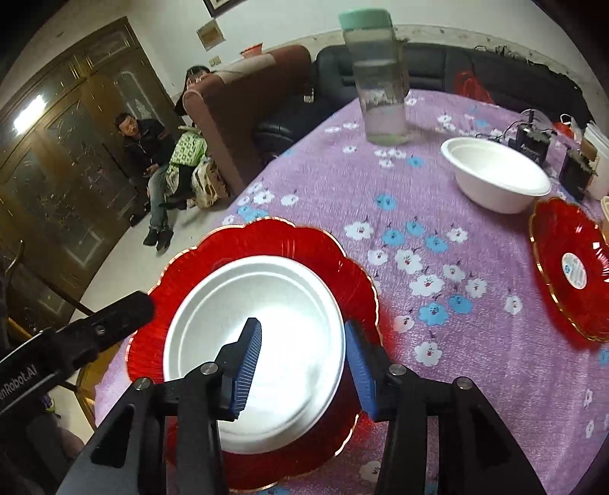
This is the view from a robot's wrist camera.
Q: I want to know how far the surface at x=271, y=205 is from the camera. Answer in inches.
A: I'd estimate 10.6 in.
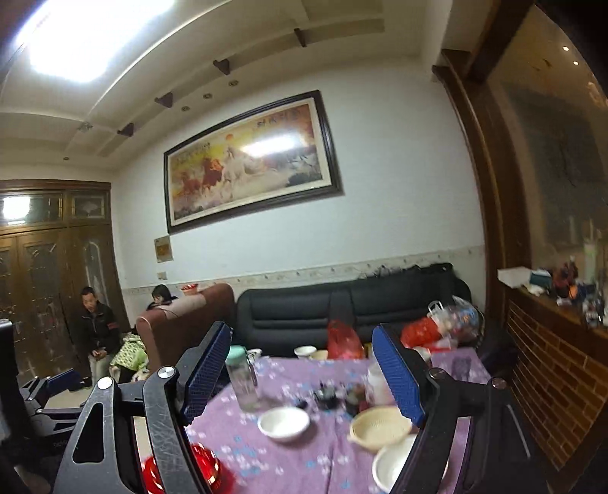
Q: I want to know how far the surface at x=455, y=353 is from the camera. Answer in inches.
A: I'd estimate 26.2 in.
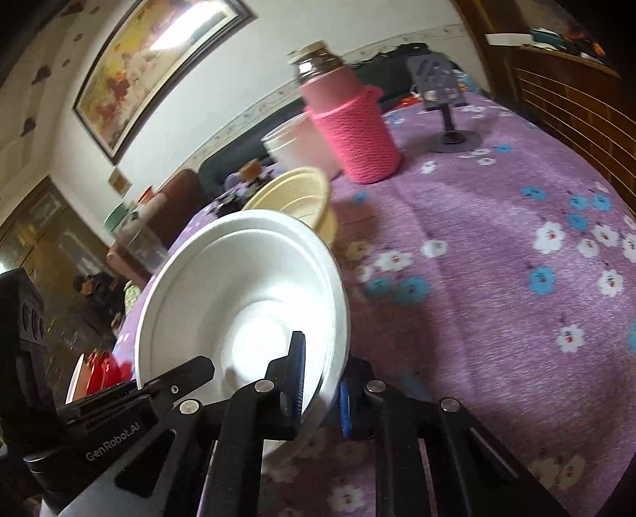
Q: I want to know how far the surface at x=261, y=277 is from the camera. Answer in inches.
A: I'd estimate 6.5 in.
